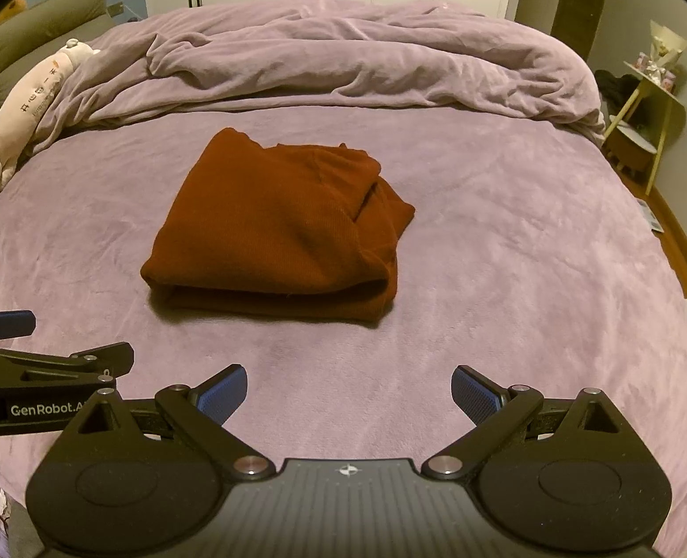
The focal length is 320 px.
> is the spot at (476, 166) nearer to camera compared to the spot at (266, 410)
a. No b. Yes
a.
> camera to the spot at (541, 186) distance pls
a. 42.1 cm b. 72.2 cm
a.
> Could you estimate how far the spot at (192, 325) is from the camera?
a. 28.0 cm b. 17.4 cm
a.
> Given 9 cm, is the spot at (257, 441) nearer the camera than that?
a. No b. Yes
a.
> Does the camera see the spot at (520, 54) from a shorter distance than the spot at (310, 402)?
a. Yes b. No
b.
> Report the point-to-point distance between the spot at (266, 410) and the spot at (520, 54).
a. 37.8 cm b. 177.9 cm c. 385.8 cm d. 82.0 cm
d.
